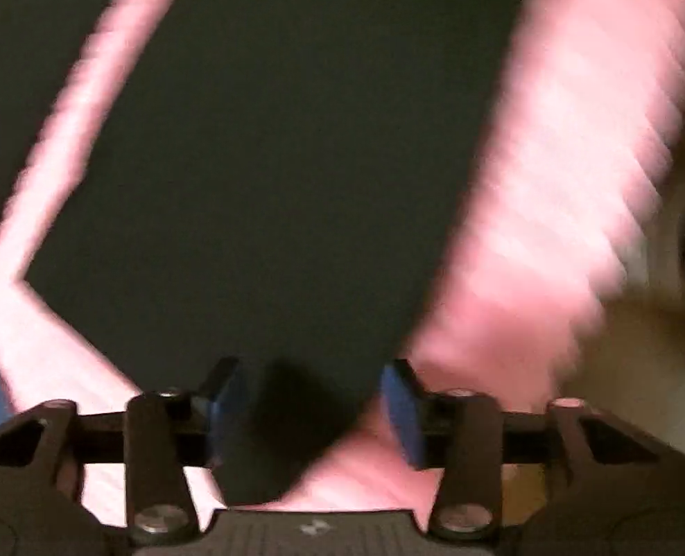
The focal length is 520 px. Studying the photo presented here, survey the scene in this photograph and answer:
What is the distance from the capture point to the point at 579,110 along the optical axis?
18.1cm

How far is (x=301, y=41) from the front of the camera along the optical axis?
20.7 cm

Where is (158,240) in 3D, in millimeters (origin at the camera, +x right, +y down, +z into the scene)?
(-83, -17, 223)

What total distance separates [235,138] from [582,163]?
0.14 m

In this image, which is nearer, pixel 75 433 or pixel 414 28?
pixel 75 433

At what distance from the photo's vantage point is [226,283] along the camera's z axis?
0.21 m

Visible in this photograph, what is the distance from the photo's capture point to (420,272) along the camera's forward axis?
19.4 centimetres

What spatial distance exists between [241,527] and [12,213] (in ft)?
0.91

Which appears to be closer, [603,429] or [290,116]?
[603,429]

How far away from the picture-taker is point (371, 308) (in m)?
0.20

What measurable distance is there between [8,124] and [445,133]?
0.864ft

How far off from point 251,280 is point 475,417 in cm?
13.2

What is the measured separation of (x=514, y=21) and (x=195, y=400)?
184mm

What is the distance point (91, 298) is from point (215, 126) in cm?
10.4

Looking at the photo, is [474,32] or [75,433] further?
[474,32]

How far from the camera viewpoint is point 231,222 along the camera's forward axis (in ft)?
0.70

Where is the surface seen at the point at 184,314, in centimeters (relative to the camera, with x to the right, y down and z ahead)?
(-6.9, 1.6, 21.8)

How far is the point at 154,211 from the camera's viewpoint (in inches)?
8.84

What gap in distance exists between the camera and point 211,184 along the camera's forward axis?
8.51 inches

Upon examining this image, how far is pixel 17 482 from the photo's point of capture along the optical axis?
0.06 meters

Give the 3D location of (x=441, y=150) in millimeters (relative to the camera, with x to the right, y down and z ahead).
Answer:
(38, -48, 192)
